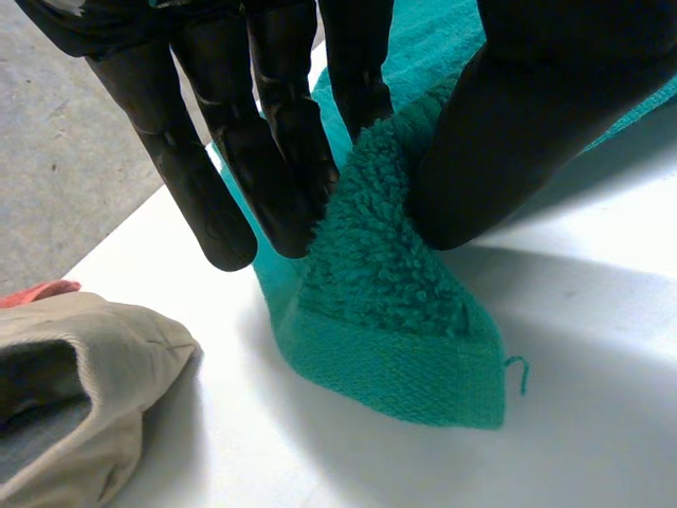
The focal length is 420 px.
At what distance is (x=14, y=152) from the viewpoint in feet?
1.574

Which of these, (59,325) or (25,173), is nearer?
(59,325)

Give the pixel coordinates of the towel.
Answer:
(392,306)

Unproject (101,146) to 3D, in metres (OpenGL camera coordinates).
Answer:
(-0.305, 0.142, -0.526)

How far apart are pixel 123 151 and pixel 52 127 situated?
79 mm

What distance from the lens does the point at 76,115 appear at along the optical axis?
506 mm

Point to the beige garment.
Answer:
(75,392)

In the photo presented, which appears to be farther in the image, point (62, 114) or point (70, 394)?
point (62, 114)

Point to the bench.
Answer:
(603, 412)

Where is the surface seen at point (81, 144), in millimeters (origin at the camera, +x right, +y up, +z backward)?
(-322, 141, -514)

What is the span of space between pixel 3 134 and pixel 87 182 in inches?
3.71

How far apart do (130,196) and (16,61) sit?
0.186 meters

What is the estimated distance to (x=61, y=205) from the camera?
0.514m

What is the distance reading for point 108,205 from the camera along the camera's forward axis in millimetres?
542

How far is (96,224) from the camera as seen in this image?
0.538 meters

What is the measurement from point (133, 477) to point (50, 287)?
1.053 ft

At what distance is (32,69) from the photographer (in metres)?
0.476

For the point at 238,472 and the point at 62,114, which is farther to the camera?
the point at 62,114

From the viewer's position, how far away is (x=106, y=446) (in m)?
0.131

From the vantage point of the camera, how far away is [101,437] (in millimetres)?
129
